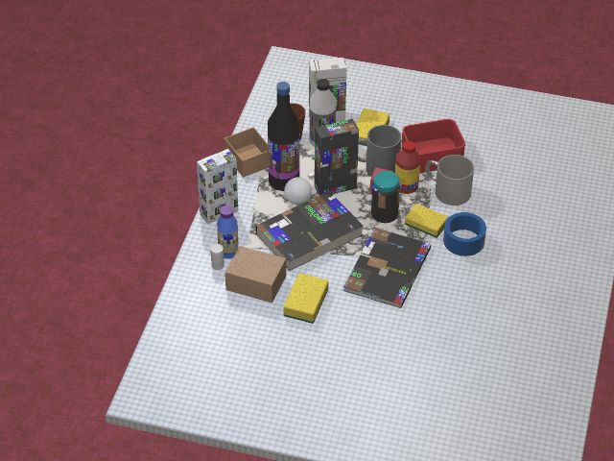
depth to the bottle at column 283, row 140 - 3.65m
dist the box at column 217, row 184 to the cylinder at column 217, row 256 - 0.18m
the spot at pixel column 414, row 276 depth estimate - 3.56m
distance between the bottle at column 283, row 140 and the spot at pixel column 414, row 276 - 0.45m
